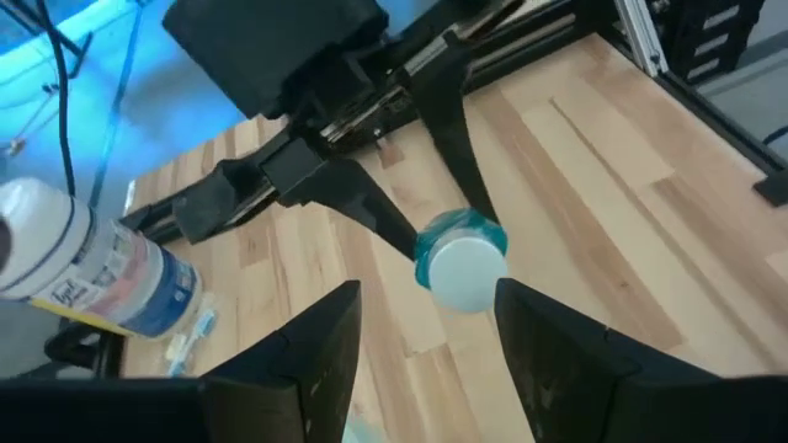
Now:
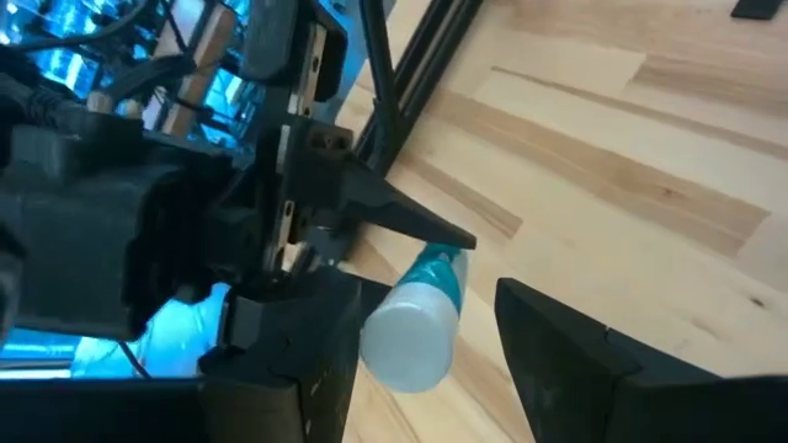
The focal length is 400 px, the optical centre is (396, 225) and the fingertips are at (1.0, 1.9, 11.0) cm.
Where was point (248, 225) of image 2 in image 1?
[368, 87]
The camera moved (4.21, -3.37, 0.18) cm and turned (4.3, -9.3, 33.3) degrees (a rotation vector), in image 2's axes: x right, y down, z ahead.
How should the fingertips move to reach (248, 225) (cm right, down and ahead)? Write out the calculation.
Same point in image 1: (368, 87)
Lens distortion: small
Corrected for the turn = (368, 87) rotated by (-4.3, 9.3, -33.3) degrees = (369, 138)
Parallax in x = 369 - 248 = 121 px
Pixels from centre = 369 - 396 = -27 px
Depth = (focal length * move right - pixels from centre * move ahead) / parallax = (400 * 4.21 - (-27) * 0.18) / 121 = (1684 - (-4.86)) / 121 = 1688.86 / 121 = 14.0 cm
Right of the camera = (x - centre x) * depth / focal length = (248 - 396) * 14.0 / 400 = -5.2 cm
Down from the camera = (y - centre y) * depth / focal length = (225 - 225) * 14.0 / 400 = 0.0 cm
Offset = (right, down, depth) - fingertips = (-5.2, 0.0, 14.0) - (1.0, 1.9, 11.0) = (-6.2, -1.9, 3.0) cm
Between the fingers? no
